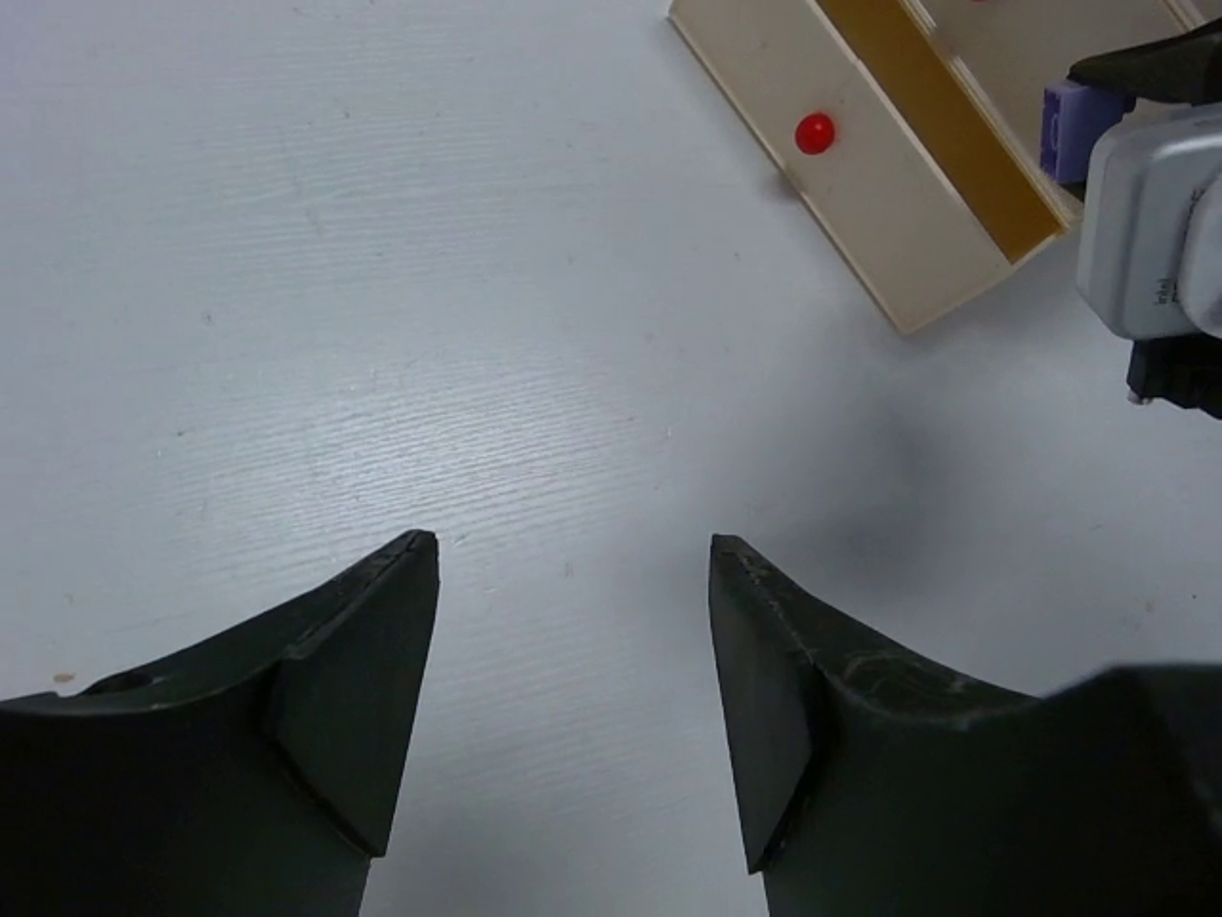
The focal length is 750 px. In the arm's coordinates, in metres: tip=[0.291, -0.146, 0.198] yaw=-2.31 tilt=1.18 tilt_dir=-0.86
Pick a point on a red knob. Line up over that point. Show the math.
Red knob: at (816, 128)
Where the gripper would land: (467, 617)
Gap right in the picture: about 0.152 m
Gap up in the picture: about 0.235 m
Picture right, in the arm's axes = (cos(yaw), sin(yaw)) = (cos(-2.31), sin(-2.31)) = (-0.674, -0.739)
Picture up, in the arm's axes = (-sin(yaw), cos(yaw)) = (0.739, -0.674)
Move = gap right * picture right + gap up * picture up = 0.152 * (-0.674, -0.739) + 0.235 * (0.739, -0.674) = (0.071, -0.271) m
Goal = tip + move = (0.291, -0.146) + (0.071, -0.271) = (0.362, -0.417) m
Distance to move = sqrt(0.071^2 + (-0.271)^2) = 0.280 m
Lined up to begin with (within 0.02 m)? 0.280 >= 0.02, so no
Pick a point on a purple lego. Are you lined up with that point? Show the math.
Purple lego: at (1079, 113)
Where the gripper would land: (467, 617)
Gap right in the picture: about 0.189 m
Gap up in the picture: about 0.167 m
Picture right, in the arm's axes = (cos(yaw), sin(yaw)) = (cos(-2.31), sin(-2.31)) = (-0.674, -0.739)
Picture up, in the arm's axes = (-sin(yaw), cos(yaw)) = (0.739, -0.674)
Move = gap right * picture right + gap up * picture up = 0.189 * (-0.674, -0.739) + 0.167 * (0.739, -0.674) = (-0.004, -0.252) m
Goal = tip + move = (0.291, -0.146) + (-0.004, -0.252) = (0.287, -0.398) m
Distance to move = sqrt((-0.004)^2 + (-0.252)^2) = 0.252 m
Lined up (within 0.02 m)? 0.252 >= 0.02, so no
